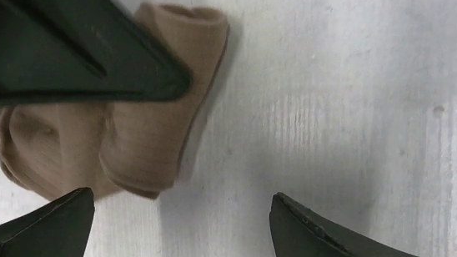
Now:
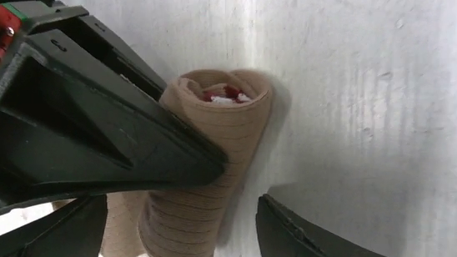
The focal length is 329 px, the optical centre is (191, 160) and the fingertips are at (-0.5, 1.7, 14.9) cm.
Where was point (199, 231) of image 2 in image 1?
[164, 150]
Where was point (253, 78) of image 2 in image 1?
[212, 12]
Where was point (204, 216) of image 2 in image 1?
[169, 135]
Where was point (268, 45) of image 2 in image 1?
out of view
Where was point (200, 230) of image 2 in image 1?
[165, 149]
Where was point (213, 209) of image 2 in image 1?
[178, 128]
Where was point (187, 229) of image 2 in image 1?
[152, 147]
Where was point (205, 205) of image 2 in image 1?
[170, 123]
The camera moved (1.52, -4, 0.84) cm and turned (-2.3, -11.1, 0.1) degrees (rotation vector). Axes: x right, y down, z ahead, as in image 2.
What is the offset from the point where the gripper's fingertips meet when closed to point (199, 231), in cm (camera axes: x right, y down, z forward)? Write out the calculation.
Same point in image 1: (164, 150)
Lens distortion: small
Without the rotation = (164, 150) rotated by (2.3, 11.1, -0.1) degrees = (228, 137)
Disparity in y = 137 − 231 = -94 px
Pixels from centre = 137 − 160 = -23 px
Depth = (focal length × move down − pixels from centre × move ahead) ÷ disparity = (329 × (-4) − (-23) × 0.84) ÷ (-94) = (-1316 − (-19.32)) ÷ (-94) = -1296.68 ÷ (-94) = 13.8 cm
Right of the camera = (x − centre x) × depth ÷ focal length = (199 − 191) × 13.8 ÷ 329 = 0.3 cm
Down from the camera = (y − centre y) × depth ÷ focal length = (231 − 160) × 13.8 ÷ 329 = 3.0 cm
From the fingertips = (right, down, depth) − fingertips = (0.3, 3.0, 13.8) − (-0.5, 1.7, 14.9) = (0.8, 1.3, -1.1) cm
Is that point where the fingertips would close? yes
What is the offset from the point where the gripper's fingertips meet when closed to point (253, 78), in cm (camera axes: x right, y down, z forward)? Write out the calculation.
Same point in image 1: (212, 12)
Lens distortion: small
Without the rotation = (212, 12) rotated by (2.3, 11.1, -0.1) degrees = (278, -9)
Disparity in y = -9 − 78 = -87 px
Pixels from centre = -9 − 160 = -169 px
Depth = (focal length × move down − pixels from centre × move ahead) ÷ disparity = (329 × (-4) − (-169) × 0.84) ÷ (-87) = (-1316 − (-141.96)) ÷ (-87) = -1174.04 ÷ (-87) = 13.5 cm
Right of the camera = (x − centre x) × depth ÷ focal length = (253 − 191) × 13.5 ÷ 329 = 2.5 cm
Down from the camera = (y − centre y) × depth ÷ focal length = (78 − 160) × 13.5 ÷ 329 = -3.4 cm
From the fingertips = (right, down, depth) − fingertips = (2.5, -3.4, 13.5) − (-0.5, 1.7, 14.9) = (3.0, -5.1, -1.4) cm
Is that point where the fingertips would close? no
